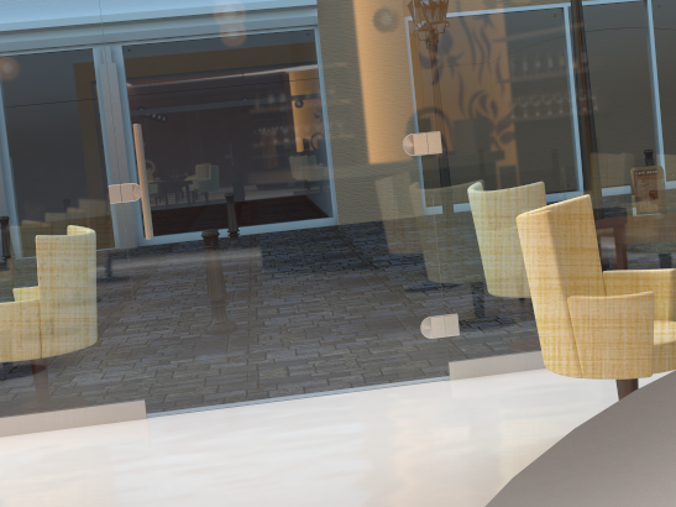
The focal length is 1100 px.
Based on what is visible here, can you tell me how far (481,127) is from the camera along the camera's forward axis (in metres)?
5.90

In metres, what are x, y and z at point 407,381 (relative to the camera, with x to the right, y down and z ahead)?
(0.38, 0.70, 6.00)

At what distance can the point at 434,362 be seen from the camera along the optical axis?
6.00 meters

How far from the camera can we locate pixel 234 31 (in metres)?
5.75

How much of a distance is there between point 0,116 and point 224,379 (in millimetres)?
1792

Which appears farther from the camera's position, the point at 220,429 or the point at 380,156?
the point at 380,156

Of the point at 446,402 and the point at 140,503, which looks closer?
the point at 140,503

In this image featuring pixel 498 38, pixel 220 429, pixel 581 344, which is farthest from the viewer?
pixel 498 38

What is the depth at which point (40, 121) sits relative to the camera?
18.8 ft

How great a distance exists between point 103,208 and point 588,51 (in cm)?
274

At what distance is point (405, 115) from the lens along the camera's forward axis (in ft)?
19.2

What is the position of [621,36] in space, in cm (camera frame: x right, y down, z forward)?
(155, -119, 591)

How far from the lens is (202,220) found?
5.83 metres

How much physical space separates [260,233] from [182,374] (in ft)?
2.80

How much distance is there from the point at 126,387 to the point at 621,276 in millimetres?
2677

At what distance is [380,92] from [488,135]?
2.09 feet

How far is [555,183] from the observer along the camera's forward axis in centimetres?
596

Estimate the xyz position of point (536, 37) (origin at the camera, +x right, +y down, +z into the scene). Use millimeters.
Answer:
(1082, -1172, 5873)

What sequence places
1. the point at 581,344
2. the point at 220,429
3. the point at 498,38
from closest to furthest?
the point at 581,344 < the point at 220,429 < the point at 498,38

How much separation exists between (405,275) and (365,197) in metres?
0.48

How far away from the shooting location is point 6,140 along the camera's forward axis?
571cm

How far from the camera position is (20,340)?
5.82 metres
